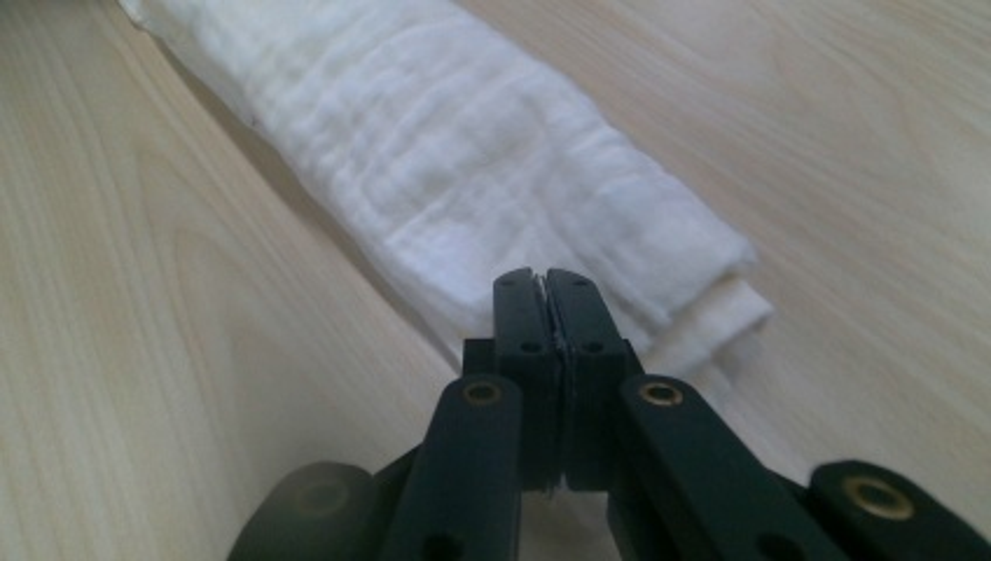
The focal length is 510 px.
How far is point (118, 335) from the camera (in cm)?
13.9
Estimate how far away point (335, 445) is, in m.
0.119
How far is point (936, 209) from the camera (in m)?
0.126
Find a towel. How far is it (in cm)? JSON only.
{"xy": [468, 167], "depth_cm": 12.6}
